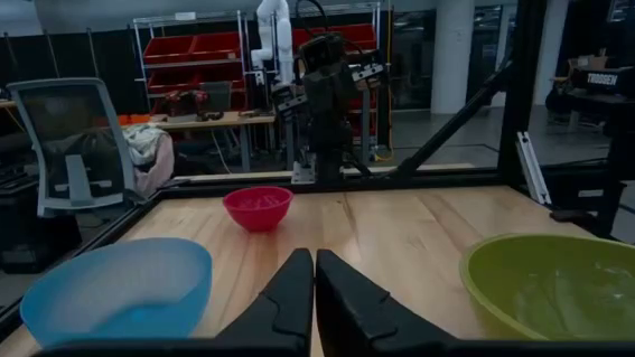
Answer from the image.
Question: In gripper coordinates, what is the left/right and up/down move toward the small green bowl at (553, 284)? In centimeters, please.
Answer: The gripper should go 20.9cm right and 10.9cm down.

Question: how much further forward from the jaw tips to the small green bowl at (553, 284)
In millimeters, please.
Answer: The small green bowl at (553, 284) is 162mm ahead.

